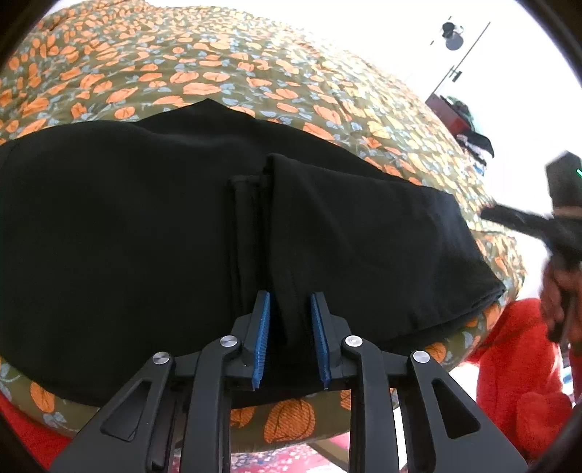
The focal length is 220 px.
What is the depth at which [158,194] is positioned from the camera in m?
0.124

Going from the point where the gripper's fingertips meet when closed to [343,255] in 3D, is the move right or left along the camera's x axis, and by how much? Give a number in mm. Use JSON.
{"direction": "right", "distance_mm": 38}

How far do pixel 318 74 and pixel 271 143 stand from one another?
0.345 metres

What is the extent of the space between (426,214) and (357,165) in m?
0.098

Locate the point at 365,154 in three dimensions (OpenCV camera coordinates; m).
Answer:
(0.097, -0.109, 0.256)

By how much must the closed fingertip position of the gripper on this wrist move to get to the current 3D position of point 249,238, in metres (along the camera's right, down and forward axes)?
(-0.024, -0.036, 0.006)

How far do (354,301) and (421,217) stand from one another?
0.142 m

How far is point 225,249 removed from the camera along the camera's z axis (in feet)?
0.428

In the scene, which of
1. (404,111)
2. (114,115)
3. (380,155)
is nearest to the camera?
(114,115)

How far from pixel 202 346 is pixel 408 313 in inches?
5.73

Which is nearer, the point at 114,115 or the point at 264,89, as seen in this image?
the point at 114,115

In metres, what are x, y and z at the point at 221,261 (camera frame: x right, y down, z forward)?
(-0.039, 0.012, 0.127)

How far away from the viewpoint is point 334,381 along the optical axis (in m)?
0.064

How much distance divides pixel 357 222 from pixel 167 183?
0.467ft

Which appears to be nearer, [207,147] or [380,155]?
[207,147]

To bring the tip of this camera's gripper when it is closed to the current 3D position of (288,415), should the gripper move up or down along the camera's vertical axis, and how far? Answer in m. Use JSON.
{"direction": "down", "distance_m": 0.070}

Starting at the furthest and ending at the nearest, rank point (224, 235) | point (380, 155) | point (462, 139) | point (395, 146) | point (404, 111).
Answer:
1. point (462, 139)
2. point (404, 111)
3. point (395, 146)
4. point (380, 155)
5. point (224, 235)

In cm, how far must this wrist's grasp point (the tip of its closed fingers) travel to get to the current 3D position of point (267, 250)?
3.2

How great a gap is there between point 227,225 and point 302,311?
0.069 metres

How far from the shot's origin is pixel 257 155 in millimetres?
174

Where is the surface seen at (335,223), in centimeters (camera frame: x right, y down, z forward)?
(3.4, -1.2, 16.0)

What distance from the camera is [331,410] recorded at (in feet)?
0.360

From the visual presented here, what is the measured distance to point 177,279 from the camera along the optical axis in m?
0.113

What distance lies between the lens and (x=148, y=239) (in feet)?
0.370

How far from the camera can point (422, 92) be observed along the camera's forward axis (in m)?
2.164

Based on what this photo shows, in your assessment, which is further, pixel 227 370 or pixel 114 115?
pixel 114 115

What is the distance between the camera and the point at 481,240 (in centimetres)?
29.6
